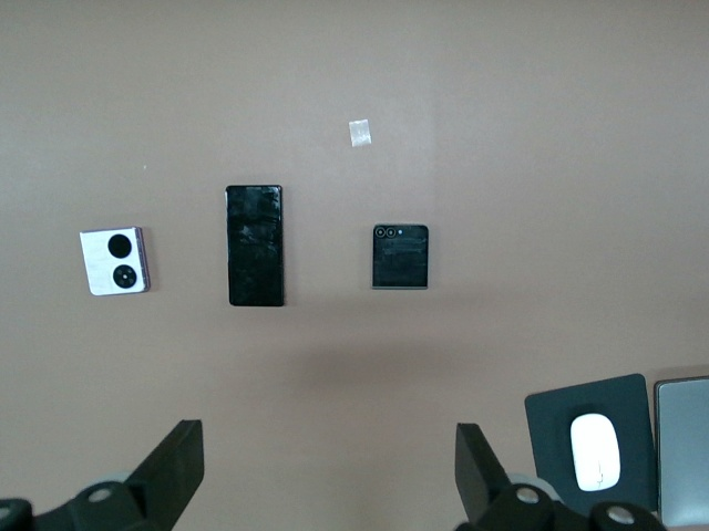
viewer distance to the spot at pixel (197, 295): 57.0 cm
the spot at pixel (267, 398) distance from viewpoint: 58.8 cm
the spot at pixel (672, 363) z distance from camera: 56.0 cm
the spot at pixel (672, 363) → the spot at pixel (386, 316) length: 38.3 cm
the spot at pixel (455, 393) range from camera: 57.7 cm
